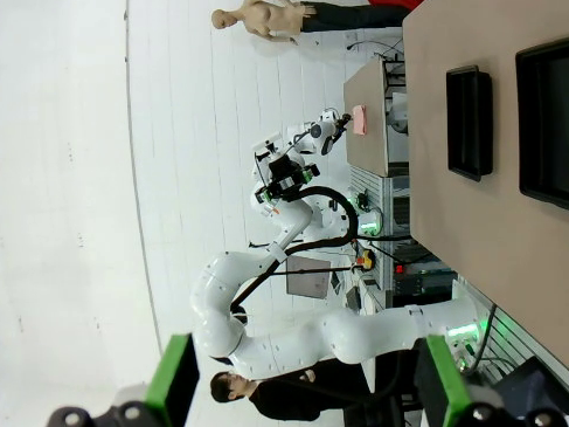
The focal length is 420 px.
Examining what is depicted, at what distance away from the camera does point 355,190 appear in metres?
2.759

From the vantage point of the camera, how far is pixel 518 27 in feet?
1.606

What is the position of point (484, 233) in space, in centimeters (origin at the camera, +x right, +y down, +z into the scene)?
(34.8, 3.3, 67.0)

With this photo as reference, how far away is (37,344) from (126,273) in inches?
50.91

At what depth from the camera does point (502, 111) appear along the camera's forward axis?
57.5 cm

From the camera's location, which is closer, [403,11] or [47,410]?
[403,11]

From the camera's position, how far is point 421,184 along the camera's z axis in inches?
39.69

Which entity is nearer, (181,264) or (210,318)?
(210,318)

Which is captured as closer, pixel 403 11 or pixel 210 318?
pixel 210 318

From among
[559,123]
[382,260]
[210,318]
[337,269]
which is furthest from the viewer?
[337,269]

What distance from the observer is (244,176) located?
354.7 centimetres

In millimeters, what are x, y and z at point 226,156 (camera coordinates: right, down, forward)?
(-497, -486, 3504)

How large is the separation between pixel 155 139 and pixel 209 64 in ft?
2.564

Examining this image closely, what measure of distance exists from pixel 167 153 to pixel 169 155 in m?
0.023

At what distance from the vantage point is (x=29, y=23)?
121.26 inches

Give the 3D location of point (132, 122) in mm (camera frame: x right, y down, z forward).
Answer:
(-1302, -782, 3366)

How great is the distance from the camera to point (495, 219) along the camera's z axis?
626 millimetres

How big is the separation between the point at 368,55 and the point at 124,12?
86.97 inches

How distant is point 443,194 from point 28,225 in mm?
3672

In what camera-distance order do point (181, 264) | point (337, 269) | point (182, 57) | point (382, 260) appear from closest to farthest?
1. point (382, 260)
2. point (337, 269)
3. point (182, 57)
4. point (181, 264)

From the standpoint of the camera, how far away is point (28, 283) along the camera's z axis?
11.202ft

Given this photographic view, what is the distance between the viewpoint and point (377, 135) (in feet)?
6.815

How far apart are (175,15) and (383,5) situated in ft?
5.751
